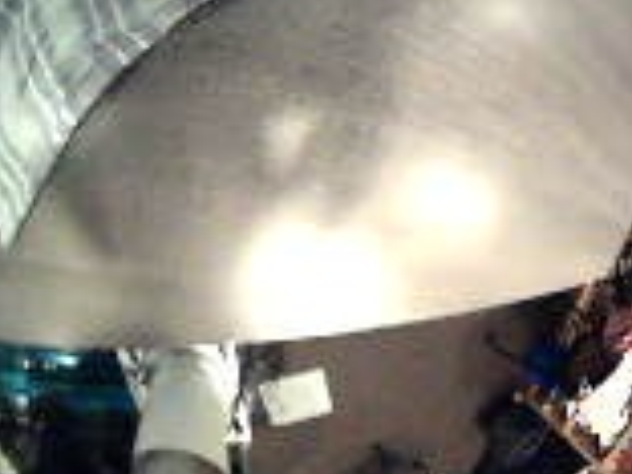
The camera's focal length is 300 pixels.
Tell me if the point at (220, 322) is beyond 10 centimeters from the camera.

Yes

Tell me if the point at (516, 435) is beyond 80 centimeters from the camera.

Yes

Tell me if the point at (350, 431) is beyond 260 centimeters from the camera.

No

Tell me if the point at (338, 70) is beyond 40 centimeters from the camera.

No

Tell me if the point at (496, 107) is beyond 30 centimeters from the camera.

No

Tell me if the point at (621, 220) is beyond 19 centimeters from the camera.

Yes

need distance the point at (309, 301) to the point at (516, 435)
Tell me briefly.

~193.1 centimeters

